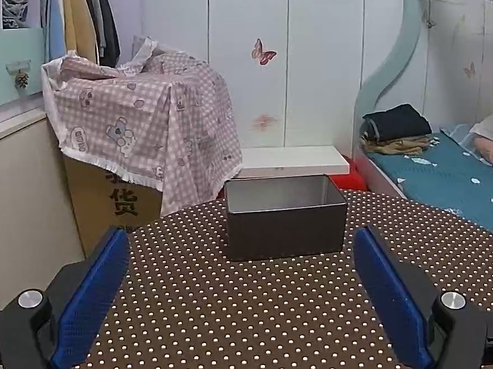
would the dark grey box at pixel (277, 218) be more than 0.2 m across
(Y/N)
N
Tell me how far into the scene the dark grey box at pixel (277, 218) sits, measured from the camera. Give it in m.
0.386 m
